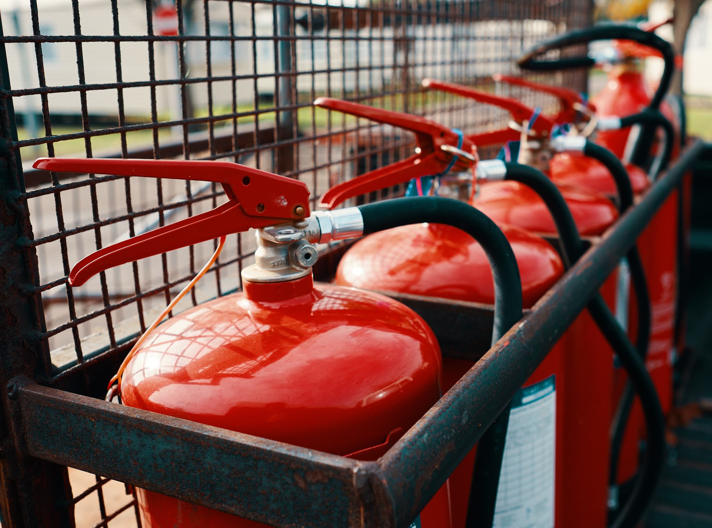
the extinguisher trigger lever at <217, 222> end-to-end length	0.150 m.
